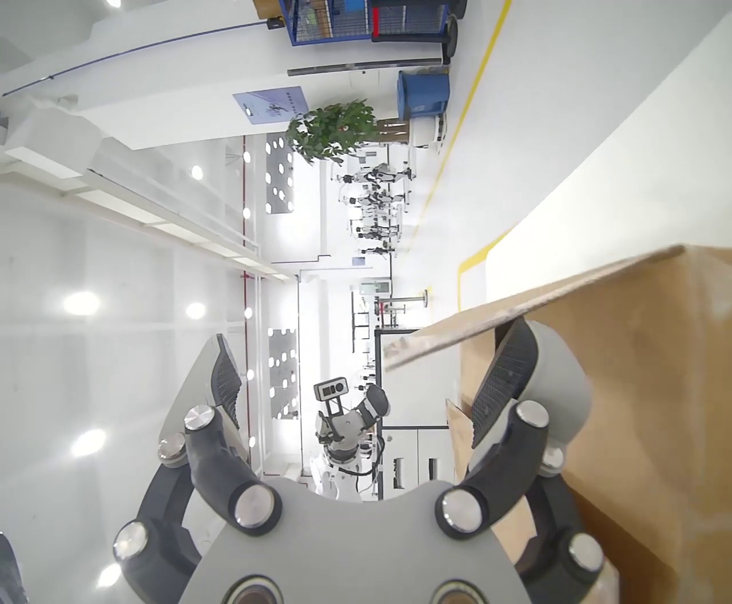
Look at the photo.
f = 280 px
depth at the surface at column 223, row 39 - 7.9 feet.
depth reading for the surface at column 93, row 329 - 12.1 feet.
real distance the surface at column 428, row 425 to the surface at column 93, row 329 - 15.5 feet.
